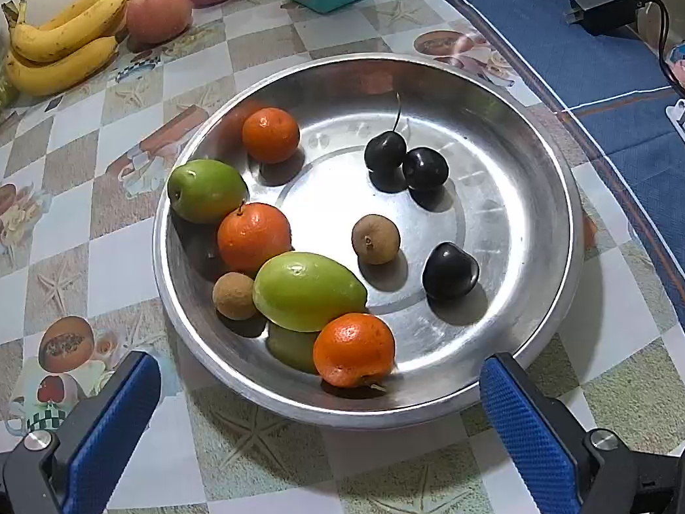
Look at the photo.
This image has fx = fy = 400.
Width-wise, the dark cherry seen at (425, 169) comes in at 0.027 m.
Looking at the wide steel bowl and the blue cloth seen at (539, 42), what sits nearer the lens is the wide steel bowl.
The depth of the dark cherry seen at (425, 169) is 0.217 m.
